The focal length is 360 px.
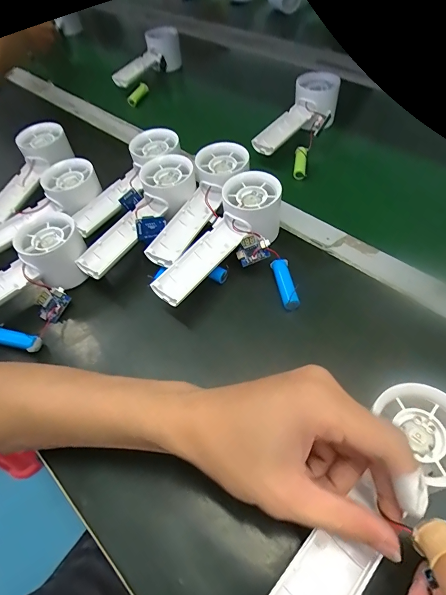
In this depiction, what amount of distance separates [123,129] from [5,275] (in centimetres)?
34.9

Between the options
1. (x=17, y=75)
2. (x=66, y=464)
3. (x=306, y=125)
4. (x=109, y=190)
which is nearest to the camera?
(x=66, y=464)

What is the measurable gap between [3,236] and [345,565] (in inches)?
17.15

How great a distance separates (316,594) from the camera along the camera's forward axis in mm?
193

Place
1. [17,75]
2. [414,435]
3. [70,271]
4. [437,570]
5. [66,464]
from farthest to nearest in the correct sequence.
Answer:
1. [17,75]
2. [70,271]
3. [66,464]
4. [414,435]
5. [437,570]

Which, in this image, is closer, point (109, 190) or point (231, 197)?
point (231, 197)

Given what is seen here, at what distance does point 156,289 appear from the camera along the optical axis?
1.042 ft

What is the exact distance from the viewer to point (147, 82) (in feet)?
2.073

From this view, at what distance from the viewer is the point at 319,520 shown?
0.572 ft

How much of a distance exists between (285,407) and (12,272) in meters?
0.301

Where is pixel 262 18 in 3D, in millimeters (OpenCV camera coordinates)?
(106, -759, 982)

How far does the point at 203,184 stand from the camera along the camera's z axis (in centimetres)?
38.8

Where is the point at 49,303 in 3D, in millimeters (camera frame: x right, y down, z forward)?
(-165, 5, 342)

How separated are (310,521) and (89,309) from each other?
0.906 feet

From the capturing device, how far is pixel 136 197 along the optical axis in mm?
393

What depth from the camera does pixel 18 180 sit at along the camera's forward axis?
1.470ft

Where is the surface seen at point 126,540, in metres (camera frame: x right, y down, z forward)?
(-0.062, 0.158, 0.234)

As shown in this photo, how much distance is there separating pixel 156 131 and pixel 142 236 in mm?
150

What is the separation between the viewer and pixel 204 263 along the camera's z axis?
35.4cm

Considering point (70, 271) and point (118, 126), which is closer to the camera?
point (70, 271)

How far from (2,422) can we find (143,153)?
319mm

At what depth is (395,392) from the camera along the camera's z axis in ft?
0.728

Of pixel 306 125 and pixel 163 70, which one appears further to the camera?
pixel 163 70
